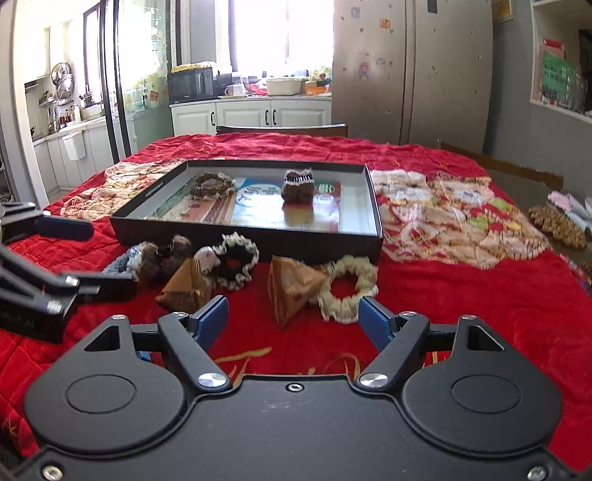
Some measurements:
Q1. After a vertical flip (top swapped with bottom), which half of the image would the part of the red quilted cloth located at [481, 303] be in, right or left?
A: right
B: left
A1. A: right

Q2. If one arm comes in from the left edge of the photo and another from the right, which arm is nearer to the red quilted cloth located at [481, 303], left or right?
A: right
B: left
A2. A: right

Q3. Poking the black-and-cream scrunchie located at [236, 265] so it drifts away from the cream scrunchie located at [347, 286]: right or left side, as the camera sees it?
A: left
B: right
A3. B: right

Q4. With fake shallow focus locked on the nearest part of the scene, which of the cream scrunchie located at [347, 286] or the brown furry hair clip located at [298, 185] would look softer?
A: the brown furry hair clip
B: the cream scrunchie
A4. A: the brown furry hair clip

